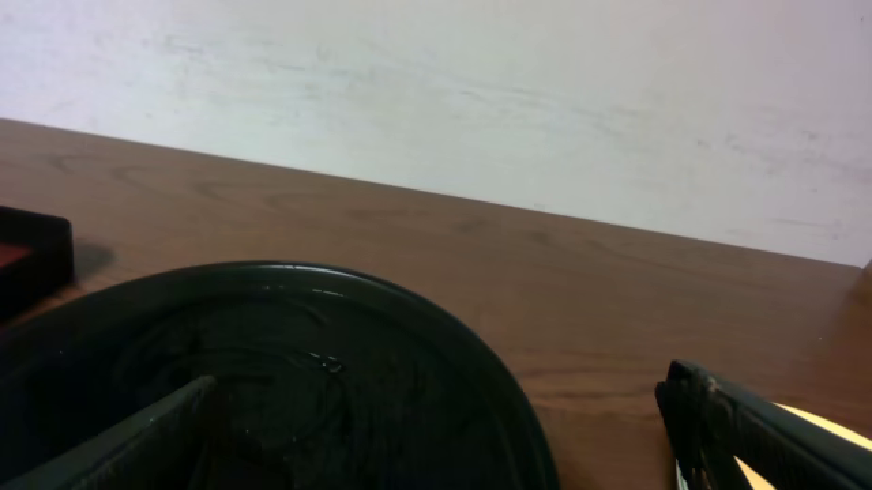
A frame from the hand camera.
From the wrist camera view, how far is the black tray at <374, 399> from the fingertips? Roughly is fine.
9 in
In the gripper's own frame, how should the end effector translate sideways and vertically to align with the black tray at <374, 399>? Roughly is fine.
left 2 in, down 6 in
